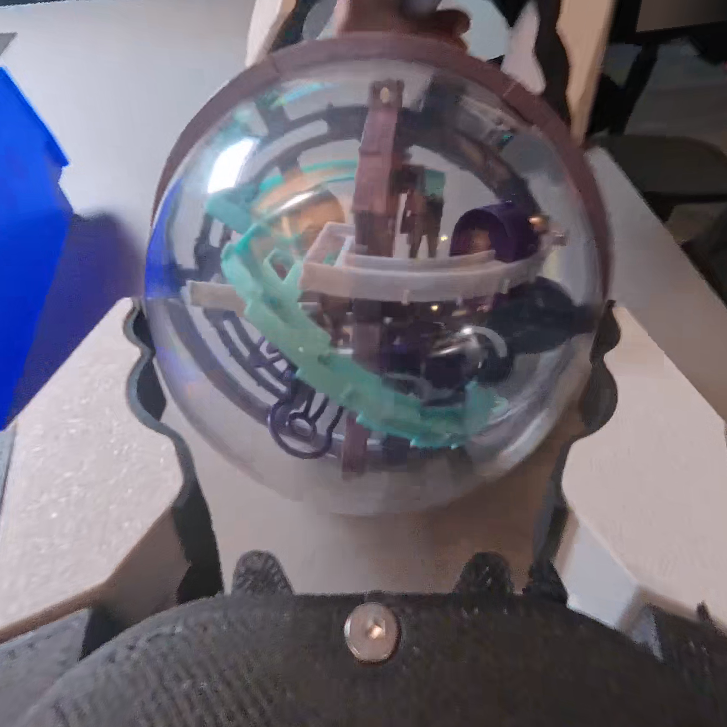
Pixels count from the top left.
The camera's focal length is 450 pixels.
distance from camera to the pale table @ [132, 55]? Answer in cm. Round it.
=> 47 centimeters.
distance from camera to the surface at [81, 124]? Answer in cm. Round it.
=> 40 centimeters.
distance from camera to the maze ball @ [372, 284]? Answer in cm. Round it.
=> 10 centimeters.
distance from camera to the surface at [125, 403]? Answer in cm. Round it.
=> 9 centimeters.
